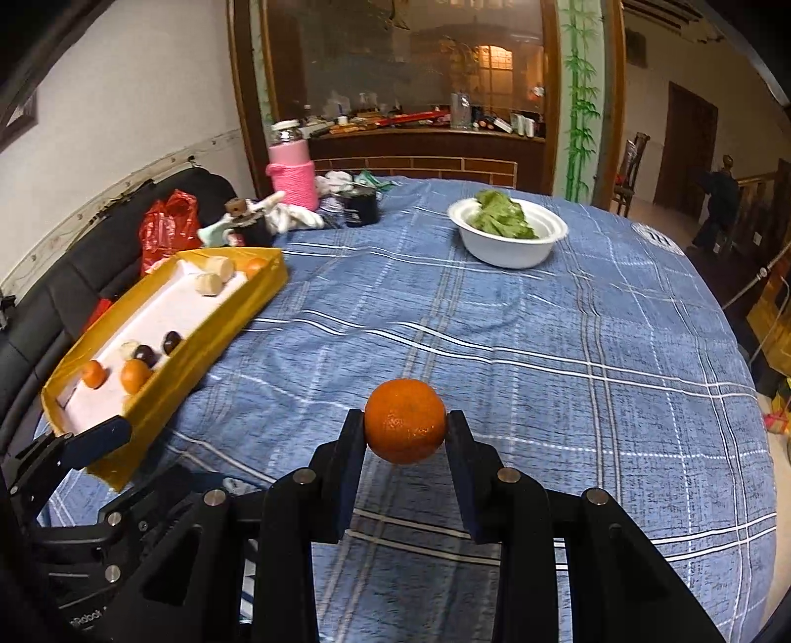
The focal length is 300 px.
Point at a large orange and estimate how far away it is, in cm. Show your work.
Location: (405, 414)
Opposite edges: (404, 379), (404, 464)
Size in the image = 464 − 379 = 85 px
True size ≈ 3.4 cm
Depth = focal length × true size / size in the image = 300 × 3.4 / 85 = 12.0 cm
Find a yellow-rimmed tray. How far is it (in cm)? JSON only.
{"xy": [163, 300], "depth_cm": 33.6}
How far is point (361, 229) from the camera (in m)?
0.418
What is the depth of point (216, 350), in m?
0.245
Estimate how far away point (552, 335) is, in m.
0.259
